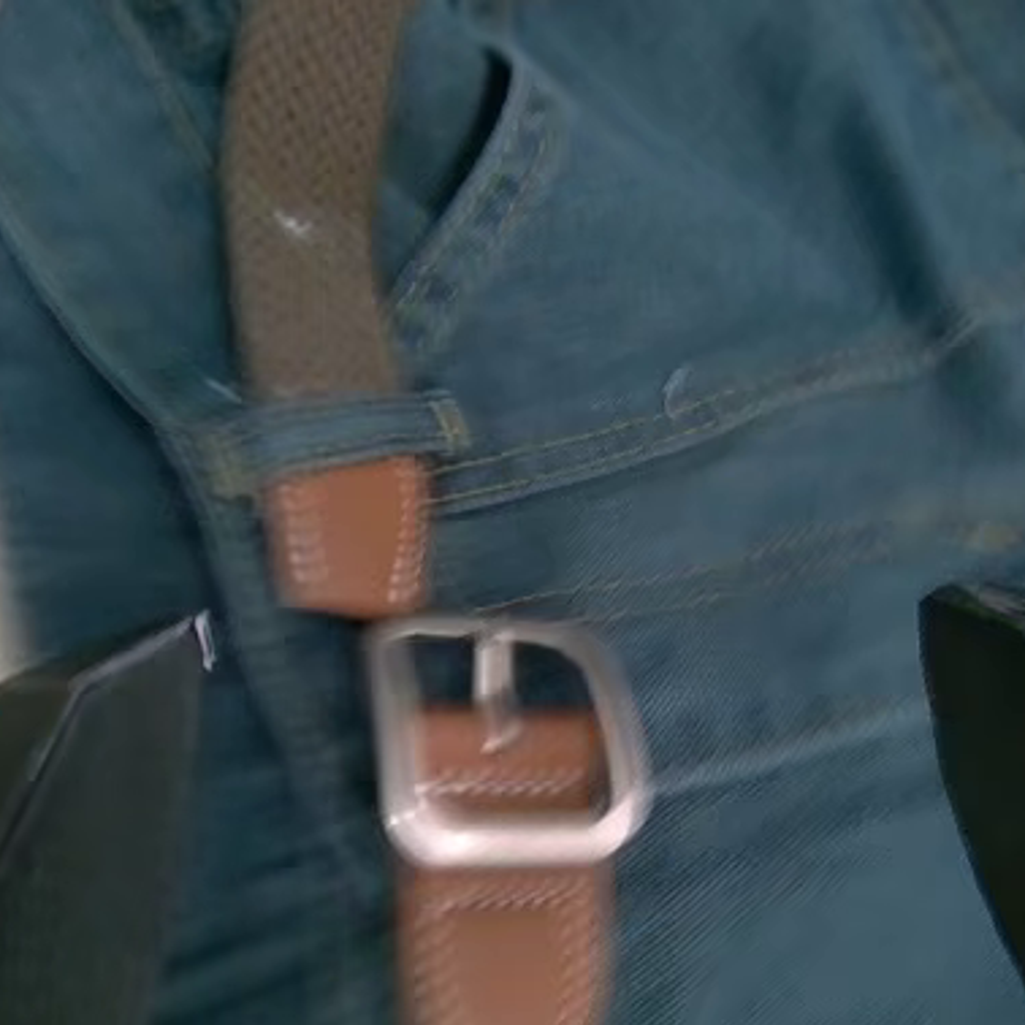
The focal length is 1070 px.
the silver buckle at [497, 841], width Answer: around 3.8 centimeters
Which is closer: the silver buckle at [497, 841], the denim shorts at [801, 324]? Answer: the silver buckle
